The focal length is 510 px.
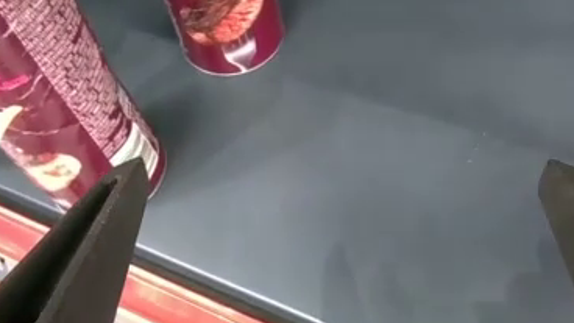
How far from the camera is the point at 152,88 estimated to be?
0.320m

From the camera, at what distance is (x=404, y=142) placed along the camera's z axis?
0.273 m

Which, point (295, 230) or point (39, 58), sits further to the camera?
point (295, 230)

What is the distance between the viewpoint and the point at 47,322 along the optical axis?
74 mm

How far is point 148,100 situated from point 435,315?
204 millimetres

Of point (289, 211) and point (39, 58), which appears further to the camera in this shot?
point (289, 211)

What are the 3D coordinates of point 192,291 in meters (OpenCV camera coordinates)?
(-0.045, 0.062, 0.244)

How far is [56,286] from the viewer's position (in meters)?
0.080

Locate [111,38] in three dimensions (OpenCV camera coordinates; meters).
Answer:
(-0.116, -0.081, 0.350)

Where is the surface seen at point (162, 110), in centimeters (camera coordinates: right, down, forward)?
(-7.3, -3.0, 30.8)

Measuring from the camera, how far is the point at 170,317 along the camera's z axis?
253mm

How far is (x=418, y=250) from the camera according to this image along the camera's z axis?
239 mm

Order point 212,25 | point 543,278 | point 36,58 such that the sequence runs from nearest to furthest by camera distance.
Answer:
point 36,58 → point 543,278 → point 212,25

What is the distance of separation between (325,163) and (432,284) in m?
0.084

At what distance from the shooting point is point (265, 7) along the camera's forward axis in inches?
11.64

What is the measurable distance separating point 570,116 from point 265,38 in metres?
0.174

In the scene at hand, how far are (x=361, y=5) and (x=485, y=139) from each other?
0.124m

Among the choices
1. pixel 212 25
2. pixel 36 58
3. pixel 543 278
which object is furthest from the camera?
pixel 212 25

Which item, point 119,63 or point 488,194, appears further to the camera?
point 119,63

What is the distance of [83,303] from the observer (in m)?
0.085

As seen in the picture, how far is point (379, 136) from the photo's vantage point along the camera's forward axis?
10.93 inches

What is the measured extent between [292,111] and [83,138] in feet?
0.390

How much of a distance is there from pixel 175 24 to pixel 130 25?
0.068 meters
